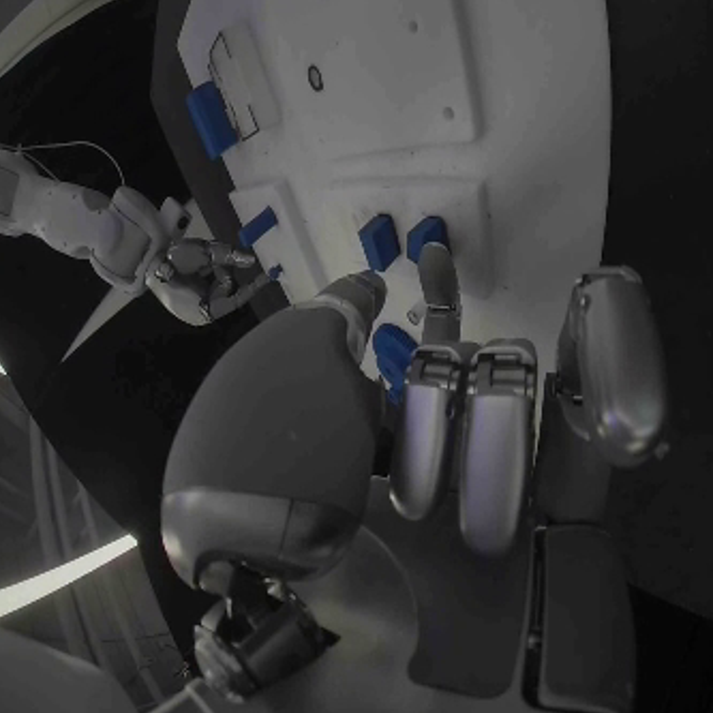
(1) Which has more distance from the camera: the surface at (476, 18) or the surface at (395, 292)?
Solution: The surface at (395, 292)
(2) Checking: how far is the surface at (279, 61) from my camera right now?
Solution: Approx. 15.0cm
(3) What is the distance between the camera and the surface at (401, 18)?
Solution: Approx. 8.0cm
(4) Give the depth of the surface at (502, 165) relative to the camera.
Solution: Approx. 10.0cm
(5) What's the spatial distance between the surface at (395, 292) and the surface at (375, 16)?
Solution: Approx. 14.8cm
